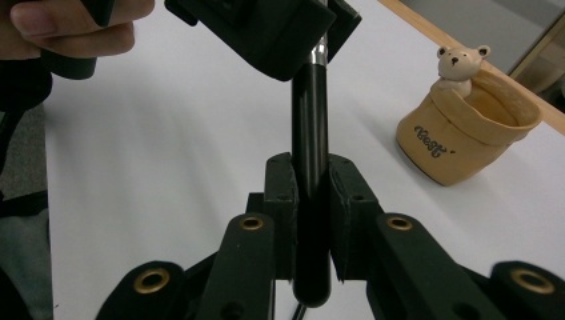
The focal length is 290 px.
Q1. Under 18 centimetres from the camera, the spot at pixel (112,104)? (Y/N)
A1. N

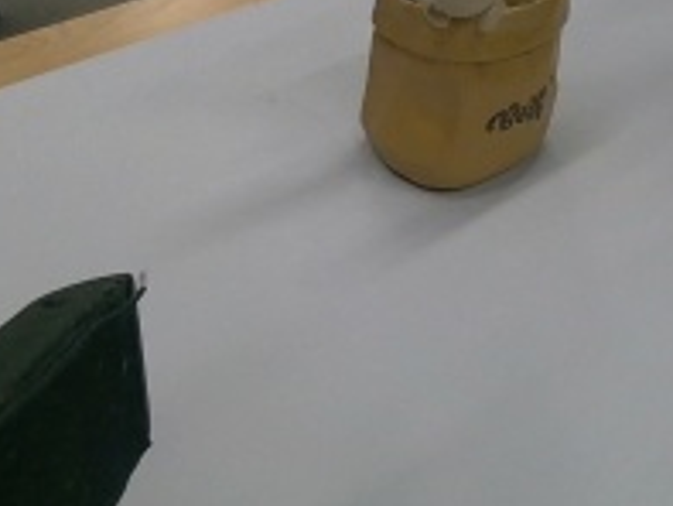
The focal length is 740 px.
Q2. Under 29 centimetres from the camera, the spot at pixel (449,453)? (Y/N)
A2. Y

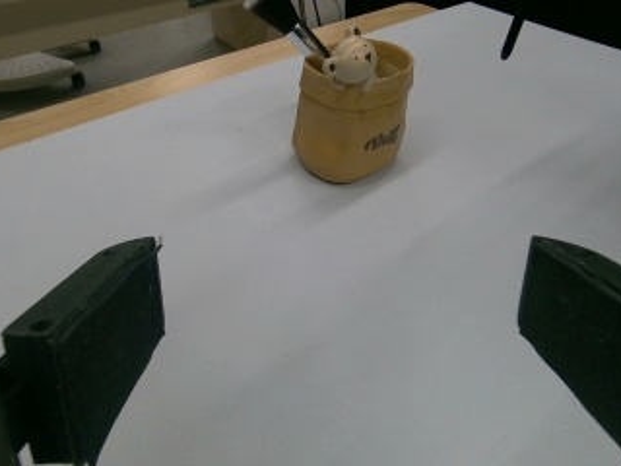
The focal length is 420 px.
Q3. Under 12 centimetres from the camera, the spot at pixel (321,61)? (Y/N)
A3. N

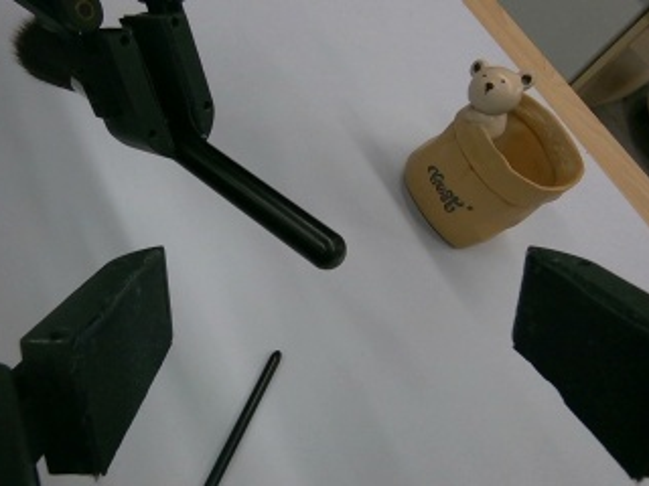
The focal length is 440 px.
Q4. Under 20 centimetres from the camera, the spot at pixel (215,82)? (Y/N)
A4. N

